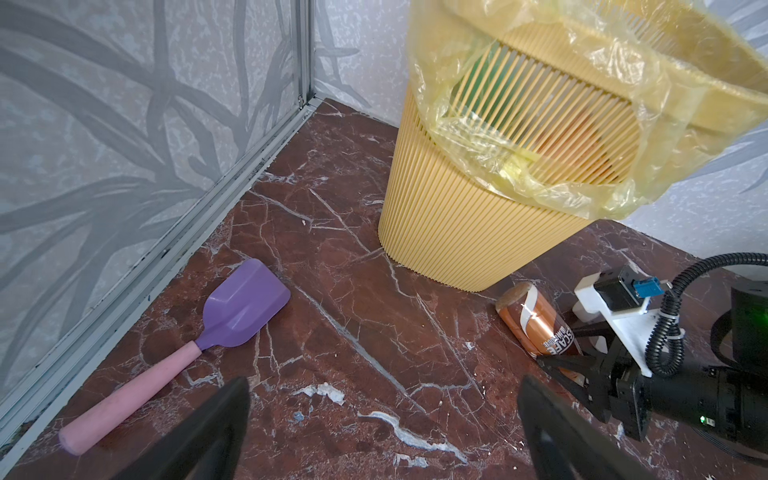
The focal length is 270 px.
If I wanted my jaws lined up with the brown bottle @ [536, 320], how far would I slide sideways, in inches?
8.0 to the right
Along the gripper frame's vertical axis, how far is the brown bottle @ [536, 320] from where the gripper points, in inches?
6.2 down
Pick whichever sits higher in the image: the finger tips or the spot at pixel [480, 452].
the finger tips
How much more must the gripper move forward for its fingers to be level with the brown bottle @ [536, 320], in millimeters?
203
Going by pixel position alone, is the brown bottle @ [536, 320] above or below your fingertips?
above
